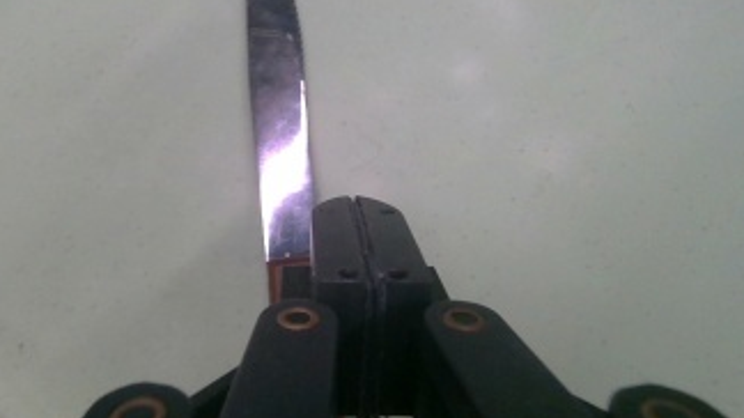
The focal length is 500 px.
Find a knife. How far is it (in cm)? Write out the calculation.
Location: (274, 51)
Endpoints: (254, 120), (307, 115)
Apparent span = sqrt((307 - 254)^2 + (120 - 115)^2) = 53 px
Actual span ≈ 1.5 cm
Distance from the camera = focal length * actual span / apparent span = 500 * 1.5 / 53 = 14.2 cm
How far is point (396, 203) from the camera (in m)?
0.130
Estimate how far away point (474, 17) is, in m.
0.147
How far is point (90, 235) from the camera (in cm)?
12.8
